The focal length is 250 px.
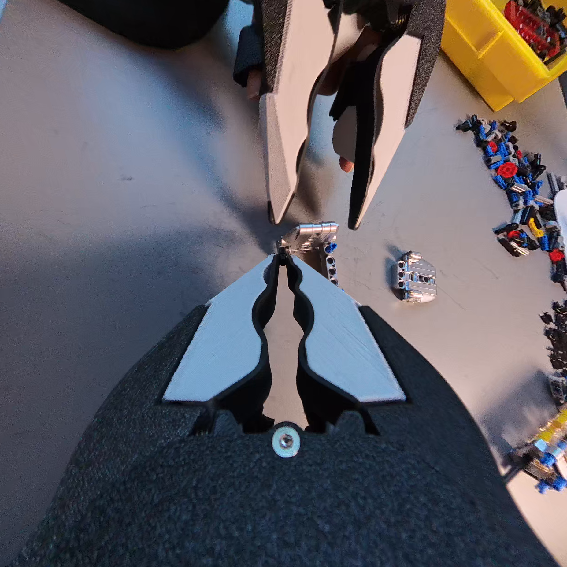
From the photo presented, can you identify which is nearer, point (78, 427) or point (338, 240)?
point (78, 427)

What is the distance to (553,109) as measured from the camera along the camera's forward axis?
0.312m

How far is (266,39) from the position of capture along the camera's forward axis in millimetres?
107

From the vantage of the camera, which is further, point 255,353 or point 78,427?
point 78,427

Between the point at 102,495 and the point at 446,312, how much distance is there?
0.783 ft

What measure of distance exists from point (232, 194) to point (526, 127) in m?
0.365

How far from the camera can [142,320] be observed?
0.501 ft

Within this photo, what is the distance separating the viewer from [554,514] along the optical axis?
193 millimetres

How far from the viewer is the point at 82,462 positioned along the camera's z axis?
0.052 m

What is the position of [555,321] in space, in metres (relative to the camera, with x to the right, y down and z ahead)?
(0.265, 0.037, 0.236)

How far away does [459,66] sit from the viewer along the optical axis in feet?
0.899

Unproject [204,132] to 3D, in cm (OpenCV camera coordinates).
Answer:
(-6.0, -11.4, 18.9)

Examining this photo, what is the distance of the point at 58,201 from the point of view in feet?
0.509

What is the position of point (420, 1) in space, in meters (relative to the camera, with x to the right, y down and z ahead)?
(0.069, -0.140, 0.123)

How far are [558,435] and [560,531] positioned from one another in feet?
0.297

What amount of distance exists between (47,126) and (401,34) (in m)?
0.219

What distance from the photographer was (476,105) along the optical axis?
0.275m

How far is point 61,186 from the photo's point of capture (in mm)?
157

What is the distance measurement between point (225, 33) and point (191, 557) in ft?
1.023

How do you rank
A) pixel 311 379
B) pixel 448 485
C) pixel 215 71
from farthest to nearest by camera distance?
pixel 215 71 > pixel 311 379 > pixel 448 485

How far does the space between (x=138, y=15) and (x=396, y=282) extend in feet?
0.901

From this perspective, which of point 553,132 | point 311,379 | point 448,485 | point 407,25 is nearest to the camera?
point 448,485

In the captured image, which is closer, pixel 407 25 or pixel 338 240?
pixel 407 25
